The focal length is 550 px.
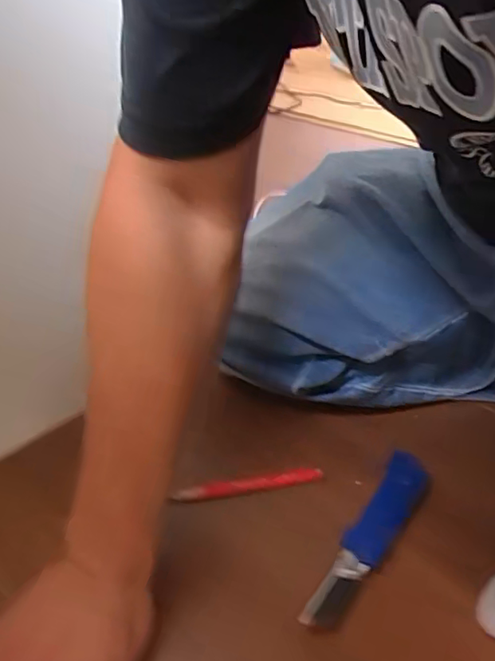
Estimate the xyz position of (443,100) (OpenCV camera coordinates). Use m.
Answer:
(0.077, -0.089, 0.208)

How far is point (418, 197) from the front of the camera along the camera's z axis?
475mm

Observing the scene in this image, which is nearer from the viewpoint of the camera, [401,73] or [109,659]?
[401,73]

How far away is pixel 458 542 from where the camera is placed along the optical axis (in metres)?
0.570

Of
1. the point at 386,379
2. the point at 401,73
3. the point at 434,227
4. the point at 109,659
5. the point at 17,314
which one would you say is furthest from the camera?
the point at 386,379

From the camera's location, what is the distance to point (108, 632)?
332 millimetres

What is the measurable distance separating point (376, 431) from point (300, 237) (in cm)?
22.4

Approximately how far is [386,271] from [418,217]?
54 mm

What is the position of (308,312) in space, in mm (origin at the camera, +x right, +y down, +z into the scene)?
(59, -16, 504)

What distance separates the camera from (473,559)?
0.558 m

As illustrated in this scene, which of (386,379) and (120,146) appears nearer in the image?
(120,146)

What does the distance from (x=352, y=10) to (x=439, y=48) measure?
0.262 ft

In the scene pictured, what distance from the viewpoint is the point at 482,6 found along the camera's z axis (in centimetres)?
15.6

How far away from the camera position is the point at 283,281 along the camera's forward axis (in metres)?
0.513

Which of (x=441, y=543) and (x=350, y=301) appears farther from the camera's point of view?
(x=441, y=543)

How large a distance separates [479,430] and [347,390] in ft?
0.652

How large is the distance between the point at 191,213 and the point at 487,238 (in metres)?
0.224

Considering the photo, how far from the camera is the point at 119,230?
353 millimetres

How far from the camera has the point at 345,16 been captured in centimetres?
24.7

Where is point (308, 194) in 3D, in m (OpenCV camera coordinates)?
(0.062, -0.132, 0.533)

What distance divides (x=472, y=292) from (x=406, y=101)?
0.728 ft

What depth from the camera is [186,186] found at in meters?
0.348

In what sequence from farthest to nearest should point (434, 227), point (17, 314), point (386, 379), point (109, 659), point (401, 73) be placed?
point (386, 379) > point (434, 227) > point (17, 314) > point (109, 659) > point (401, 73)
